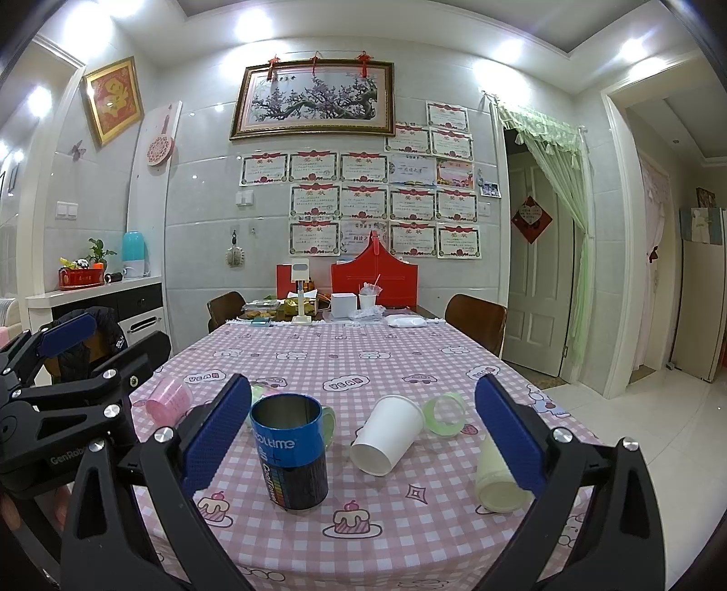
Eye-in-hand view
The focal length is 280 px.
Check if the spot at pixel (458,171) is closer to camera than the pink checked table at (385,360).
No.
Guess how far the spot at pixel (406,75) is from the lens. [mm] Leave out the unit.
1340
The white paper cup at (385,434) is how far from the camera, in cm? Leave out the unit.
28.2
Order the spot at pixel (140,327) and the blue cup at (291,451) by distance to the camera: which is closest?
blue cup at (291,451)
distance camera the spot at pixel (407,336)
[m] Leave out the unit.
0.846
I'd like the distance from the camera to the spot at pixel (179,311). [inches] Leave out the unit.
57.2
